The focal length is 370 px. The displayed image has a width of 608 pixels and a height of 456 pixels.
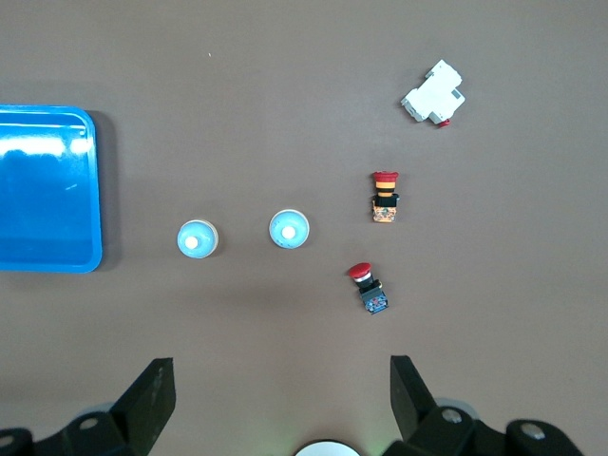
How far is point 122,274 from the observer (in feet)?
2.062

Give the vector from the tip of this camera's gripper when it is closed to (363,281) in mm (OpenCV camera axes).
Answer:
(102, 23, 421)

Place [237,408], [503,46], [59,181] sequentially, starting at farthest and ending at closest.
[237,408]
[59,181]
[503,46]

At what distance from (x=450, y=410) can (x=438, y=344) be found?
1.874 ft

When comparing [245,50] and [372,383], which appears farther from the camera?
[372,383]

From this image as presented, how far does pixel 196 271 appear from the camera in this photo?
62.3cm

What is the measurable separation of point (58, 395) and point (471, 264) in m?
0.773

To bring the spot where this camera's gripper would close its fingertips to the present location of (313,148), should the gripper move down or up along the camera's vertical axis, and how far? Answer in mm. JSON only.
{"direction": "up", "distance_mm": 188}

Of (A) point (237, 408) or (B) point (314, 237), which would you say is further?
(A) point (237, 408)

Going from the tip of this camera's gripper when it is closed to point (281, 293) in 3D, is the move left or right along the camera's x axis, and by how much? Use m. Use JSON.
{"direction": "left", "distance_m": 0.031}

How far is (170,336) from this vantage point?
0.643m

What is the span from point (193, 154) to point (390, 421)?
574mm

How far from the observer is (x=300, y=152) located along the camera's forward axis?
0.586 meters

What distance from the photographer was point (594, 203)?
1.897 ft

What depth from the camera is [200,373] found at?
2.138ft

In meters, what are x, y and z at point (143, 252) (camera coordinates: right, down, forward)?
(-0.275, 0.039, 0.621)

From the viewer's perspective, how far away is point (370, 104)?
1.868ft

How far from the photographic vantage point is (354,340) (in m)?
0.630

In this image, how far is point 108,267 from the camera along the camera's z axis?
628mm

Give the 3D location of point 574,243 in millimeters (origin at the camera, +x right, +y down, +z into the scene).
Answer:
(434, 23, 589)

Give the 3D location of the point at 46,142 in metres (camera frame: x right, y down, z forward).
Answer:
(-0.425, -0.141, 0.595)

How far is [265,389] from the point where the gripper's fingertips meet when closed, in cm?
54.1

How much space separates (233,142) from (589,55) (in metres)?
0.555

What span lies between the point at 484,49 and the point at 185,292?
0.614 metres

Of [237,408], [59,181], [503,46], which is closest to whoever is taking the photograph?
[503,46]

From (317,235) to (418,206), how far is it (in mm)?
169
